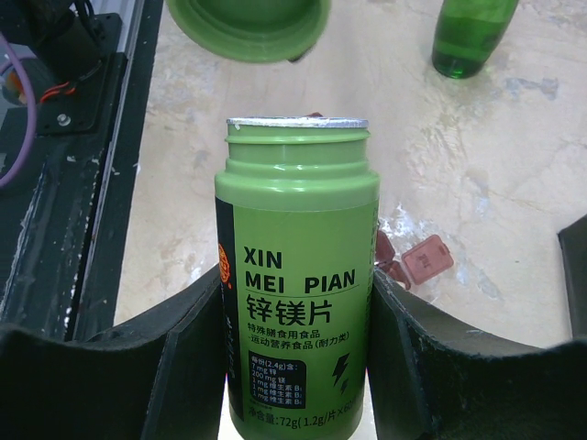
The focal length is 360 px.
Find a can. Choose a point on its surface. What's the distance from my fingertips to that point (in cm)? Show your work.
Where the fingertips would meet: pixel (297, 269), depth ≈ 14.9 cm
Can: pixel (298, 187), depth ≈ 8.6 cm
Ahead = object depth - fingertip depth = 8.6 - 14.9 = -6.3 cm
Right of the fingertips ≈ 0.1 cm
Down from the fingertips ≈ -2.7 cm
Total distance = sqrt(ahead^2 + right^2 + down^2) = sqrt((-6.3)^2 + 0.1^2 + (-2.7)^2) = 6.9 cm
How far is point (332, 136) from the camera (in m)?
0.087
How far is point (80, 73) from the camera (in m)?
0.424
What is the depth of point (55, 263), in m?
0.342
